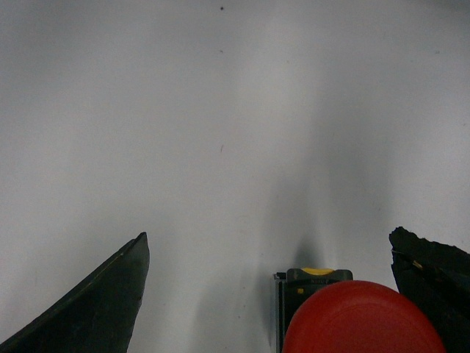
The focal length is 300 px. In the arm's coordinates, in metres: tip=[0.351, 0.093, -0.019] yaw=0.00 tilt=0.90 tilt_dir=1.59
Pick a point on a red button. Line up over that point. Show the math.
Red button: at (363, 320)
Going straight down, the gripper lands at: (264, 260)
Gap right in the image ≈ 0.019 m
Gap up in the image ≈ -0.020 m
Image right, in the arm's axes = (cos(yaw), sin(yaw)) = (cos(0.00), sin(0.00)) = (1.000, 0.000)
Image up, in the arm's axes = (-sin(yaw), cos(yaw)) = (0.000, 1.000)
Move = gap right * image right + gap up * image up = 0.019 * (1.000, 0.000) + (-0.020) * (0.000, 1.000) = (0.019, -0.020) m
Target = tip + move = (0.351, 0.093) + (0.019, -0.020) = (0.370, 0.073) m
Distance to move = sqrt(0.019^2 + (-0.020)^2) = 0.028 m
Lined up already (within 0.02 m)? 0.028 >= 0.02, so no
